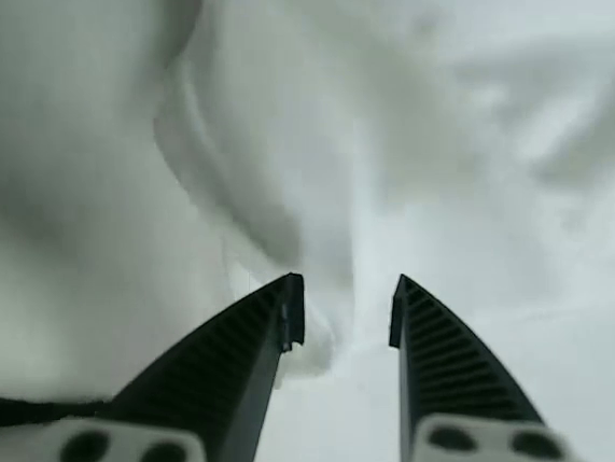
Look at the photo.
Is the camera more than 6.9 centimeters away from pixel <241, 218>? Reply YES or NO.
YES
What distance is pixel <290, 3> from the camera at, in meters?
Around 0.128 meters.
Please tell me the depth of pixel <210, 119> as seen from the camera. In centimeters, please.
14.2 centimeters or so.
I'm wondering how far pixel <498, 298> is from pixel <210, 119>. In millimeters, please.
Best guess: 111 millimeters.
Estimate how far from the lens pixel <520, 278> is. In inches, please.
6.4 inches, roughly.
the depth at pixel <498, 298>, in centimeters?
16.6 centimeters, roughly.
